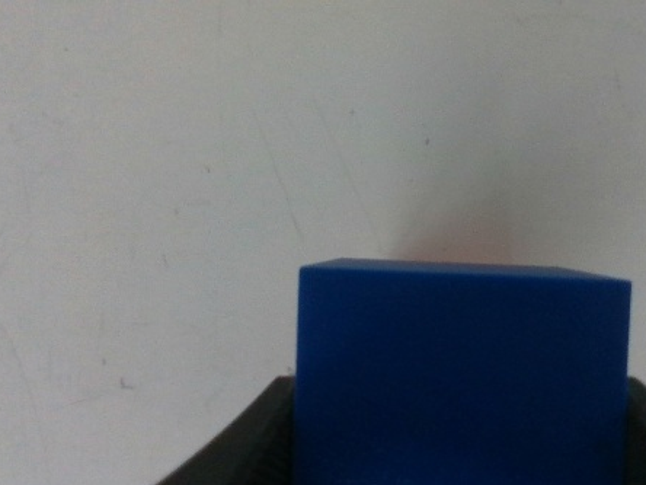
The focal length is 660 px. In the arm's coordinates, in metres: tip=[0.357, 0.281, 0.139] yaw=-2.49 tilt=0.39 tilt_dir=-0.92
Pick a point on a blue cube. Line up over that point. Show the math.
Blue cube: at (463, 386)
Spot straight below the gripper: (442, 443)
Gap right in the picture ≈ 0.002 m
Gap up in the picture ≈ 0.012 m
Picture right, in the arm's axes = (cos(yaw), sin(yaw)) = (cos(-2.49), sin(-2.49)) = (-0.795, -0.606)
Picture up, in the arm's axes = (-sin(yaw), cos(yaw)) = (0.606, -0.795)
Move = gap right × picture right + gap up × picture up = 0.002 × (-0.795, -0.606) + 0.012 × (0.606, -0.795) = (0.006, -0.011) m
New position = tip + move = (0.357, 0.281) + (0.006, -0.011) = (0.363, 0.270) m
Length of the move = √(0.006² + (-0.011)²) = 0.013 m
Lined up before moving (within 0.02 m)? 0.013 < 0.02, so yes
